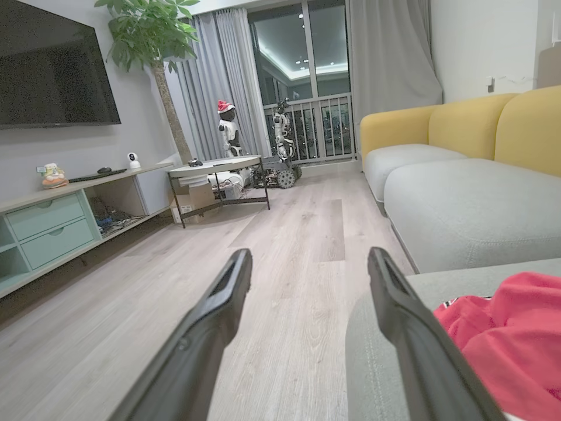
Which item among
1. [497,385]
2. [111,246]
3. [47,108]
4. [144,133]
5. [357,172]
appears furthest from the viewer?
[357,172]

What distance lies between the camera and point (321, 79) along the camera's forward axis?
3871 mm

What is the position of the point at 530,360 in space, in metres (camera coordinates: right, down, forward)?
(0.195, 0.117, 0.207)

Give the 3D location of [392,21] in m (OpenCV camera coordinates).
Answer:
(1.294, -2.180, 3.231)

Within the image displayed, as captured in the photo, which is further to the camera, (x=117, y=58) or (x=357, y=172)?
(x=357, y=172)

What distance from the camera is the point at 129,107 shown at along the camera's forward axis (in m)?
2.757

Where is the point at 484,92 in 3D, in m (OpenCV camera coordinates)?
(1.611, -0.934, 2.158)

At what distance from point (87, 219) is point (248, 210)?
117.5 centimetres

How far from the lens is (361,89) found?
344.7 cm

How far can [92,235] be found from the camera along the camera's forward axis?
179.5 cm

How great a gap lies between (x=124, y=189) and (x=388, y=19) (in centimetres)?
330.0

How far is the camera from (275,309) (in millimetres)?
1108

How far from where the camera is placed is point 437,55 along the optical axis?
309.5 centimetres

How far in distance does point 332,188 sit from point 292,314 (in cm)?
200.4

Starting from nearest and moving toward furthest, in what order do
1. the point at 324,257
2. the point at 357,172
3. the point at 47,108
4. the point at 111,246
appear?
1. the point at 324,257
2. the point at 47,108
3. the point at 111,246
4. the point at 357,172

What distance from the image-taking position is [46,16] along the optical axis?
201.1cm

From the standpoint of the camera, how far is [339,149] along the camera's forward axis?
3.975 m

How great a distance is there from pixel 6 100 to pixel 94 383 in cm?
167.1

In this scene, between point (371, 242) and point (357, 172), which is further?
point (357, 172)

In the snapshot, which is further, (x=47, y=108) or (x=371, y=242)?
(x=47, y=108)

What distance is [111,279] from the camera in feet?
5.524

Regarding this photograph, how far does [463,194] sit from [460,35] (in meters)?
2.444

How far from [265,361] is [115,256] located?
160.2 centimetres
